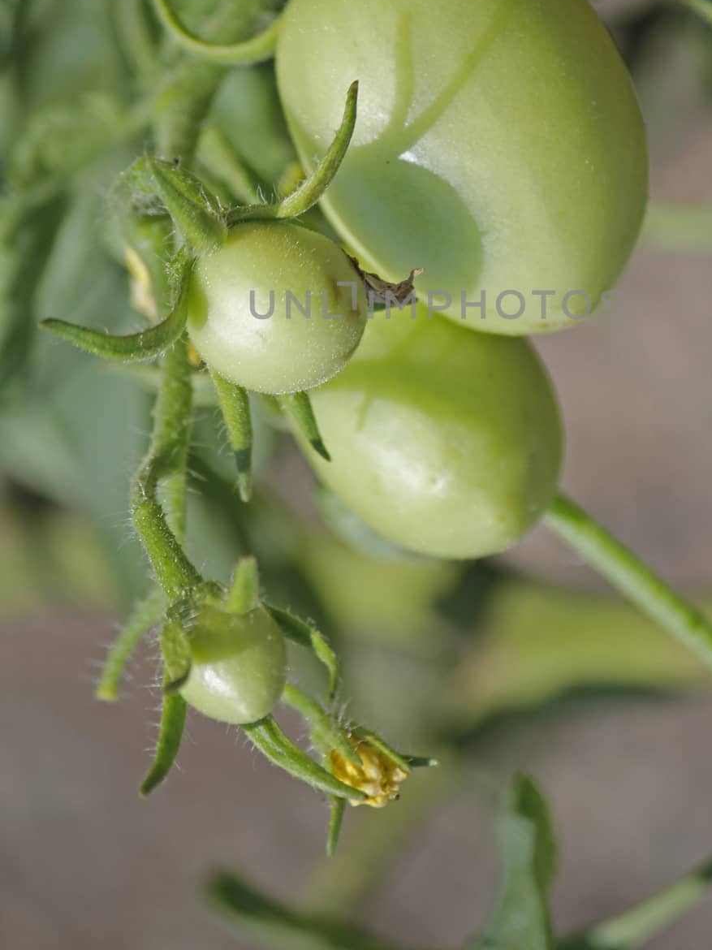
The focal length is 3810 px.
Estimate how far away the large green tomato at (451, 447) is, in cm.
42.5
